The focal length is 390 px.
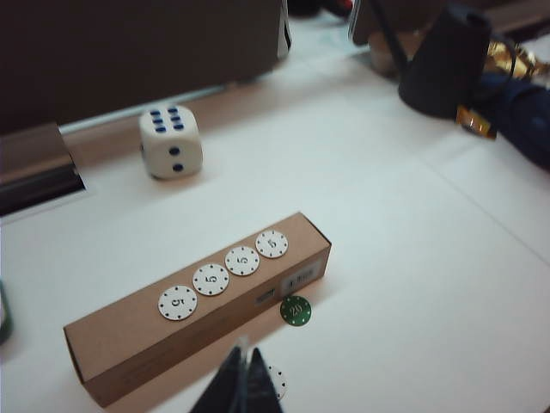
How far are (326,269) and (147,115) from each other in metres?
0.34

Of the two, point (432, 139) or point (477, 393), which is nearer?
point (477, 393)

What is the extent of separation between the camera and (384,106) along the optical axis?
0.79 m

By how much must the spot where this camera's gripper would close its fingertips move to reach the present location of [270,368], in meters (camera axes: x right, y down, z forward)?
(-0.004, 0.141, 0.341)

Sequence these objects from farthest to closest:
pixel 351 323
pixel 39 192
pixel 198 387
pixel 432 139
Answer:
pixel 432 139
pixel 39 192
pixel 351 323
pixel 198 387

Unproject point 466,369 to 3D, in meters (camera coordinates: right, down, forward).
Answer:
(0.212, 0.187, 0.452)

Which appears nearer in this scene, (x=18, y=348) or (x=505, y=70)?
(x=18, y=348)

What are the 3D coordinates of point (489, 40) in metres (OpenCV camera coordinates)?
(0.363, -0.294, 0.688)

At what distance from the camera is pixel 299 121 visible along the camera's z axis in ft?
2.41

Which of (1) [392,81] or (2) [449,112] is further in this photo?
(1) [392,81]

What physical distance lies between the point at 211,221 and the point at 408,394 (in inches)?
13.04

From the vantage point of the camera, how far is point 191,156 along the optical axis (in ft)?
1.94

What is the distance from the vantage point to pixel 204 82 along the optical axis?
732 millimetres

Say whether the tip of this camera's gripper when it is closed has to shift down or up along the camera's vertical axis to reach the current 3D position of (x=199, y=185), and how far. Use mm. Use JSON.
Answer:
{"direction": "up", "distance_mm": 72}

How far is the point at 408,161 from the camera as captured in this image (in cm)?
68.5

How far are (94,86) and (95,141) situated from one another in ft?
0.29

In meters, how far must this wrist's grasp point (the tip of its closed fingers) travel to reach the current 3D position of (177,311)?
0.33

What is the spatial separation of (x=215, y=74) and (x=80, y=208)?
34.5 cm

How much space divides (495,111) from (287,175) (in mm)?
443

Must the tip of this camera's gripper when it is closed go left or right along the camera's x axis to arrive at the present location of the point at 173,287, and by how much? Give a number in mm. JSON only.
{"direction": "left", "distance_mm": 106}

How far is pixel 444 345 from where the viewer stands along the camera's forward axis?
18.48 inches

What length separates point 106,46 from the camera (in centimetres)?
58.7

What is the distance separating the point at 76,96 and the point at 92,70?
2.00 inches

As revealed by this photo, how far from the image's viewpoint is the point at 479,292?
522 millimetres

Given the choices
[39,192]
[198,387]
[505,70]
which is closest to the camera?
[198,387]

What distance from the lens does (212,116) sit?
724 millimetres

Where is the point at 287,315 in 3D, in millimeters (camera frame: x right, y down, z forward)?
(6, 132, 477)
